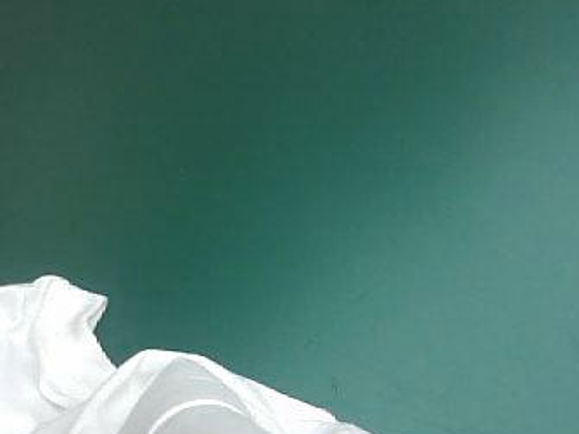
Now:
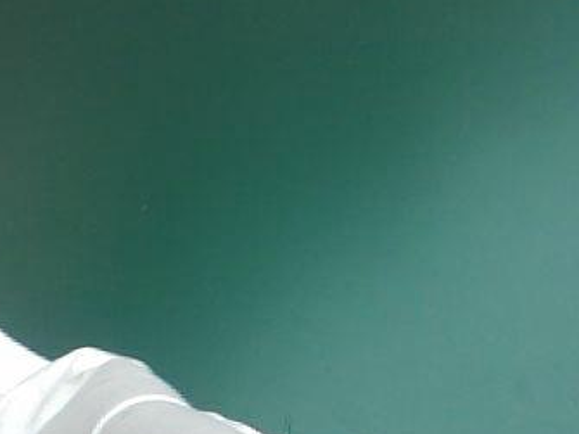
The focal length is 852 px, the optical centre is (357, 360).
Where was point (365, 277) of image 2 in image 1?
[413, 235]
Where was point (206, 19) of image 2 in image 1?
out of view
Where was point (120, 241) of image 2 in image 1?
[161, 202]
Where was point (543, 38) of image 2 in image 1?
out of view
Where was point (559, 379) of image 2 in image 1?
out of view
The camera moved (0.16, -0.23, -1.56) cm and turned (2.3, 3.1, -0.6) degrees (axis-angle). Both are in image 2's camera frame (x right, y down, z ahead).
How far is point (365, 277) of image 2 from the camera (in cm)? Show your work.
Same point in image 1: (413, 235)
Lens distortion: small
With the camera's turn undone = (413, 235) rotated by (-2.3, -3.1, 0.6) degrees = (368, 270)
Disparity in y = 270 - 277 = -7 px, too small to triangulate
Depth by eye ≈ 49.9 cm
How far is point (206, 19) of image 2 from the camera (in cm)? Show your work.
Same point in image 1: out of view, so can't triangulate
Depth by eye ≈ 56.2 cm
